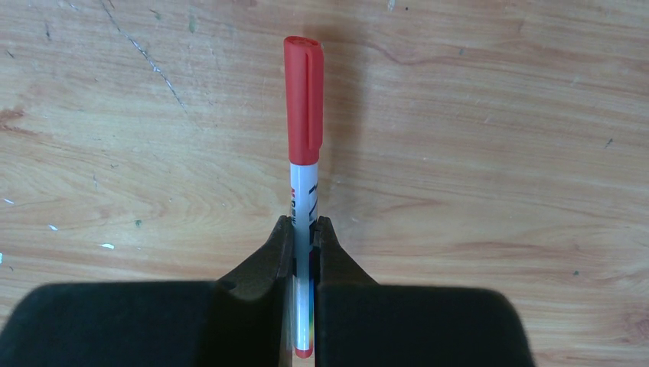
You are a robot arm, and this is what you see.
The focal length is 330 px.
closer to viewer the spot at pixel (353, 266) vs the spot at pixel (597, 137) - the spot at pixel (353, 266)
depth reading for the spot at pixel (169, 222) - 16.1 cm
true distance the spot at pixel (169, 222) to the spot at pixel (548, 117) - 17.6 cm
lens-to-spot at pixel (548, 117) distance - 13.3 cm
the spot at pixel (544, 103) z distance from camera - 13.0 cm
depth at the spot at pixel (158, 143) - 13.9 cm
